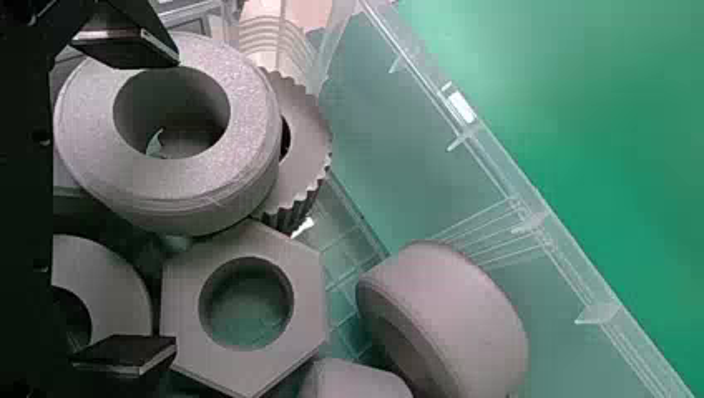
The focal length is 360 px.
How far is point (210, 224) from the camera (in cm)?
17.6
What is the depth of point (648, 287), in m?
0.340
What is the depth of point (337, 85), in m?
0.219
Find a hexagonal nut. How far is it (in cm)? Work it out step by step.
Pixel: (241, 370)
Opposite edges: (161, 309), (326, 309)
Span in the image = 326 − 161 = 165 px
Real span ≈ 8.5 cm
Depth = focal length × real span ÷ span in the image = 360 × 8.5 ÷ 165 = 18.5 cm
